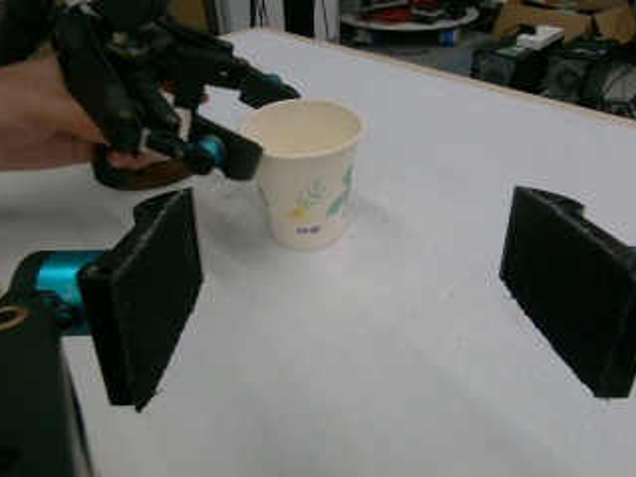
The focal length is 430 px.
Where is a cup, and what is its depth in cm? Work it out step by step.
Position in the image: (305, 130)
Edge pixels: (302, 100), (302, 249)
Size in the image = 249 - 100 = 149 px
Actual size: about 9.7 cm
Distance from the camera = focal length * actual size / size in the image = 430 * 9.7 / 149 = 28.0 cm
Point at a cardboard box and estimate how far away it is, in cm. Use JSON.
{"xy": [611, 22], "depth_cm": 214.1}
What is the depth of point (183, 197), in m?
0.099
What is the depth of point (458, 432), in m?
0.194
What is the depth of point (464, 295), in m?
0.258
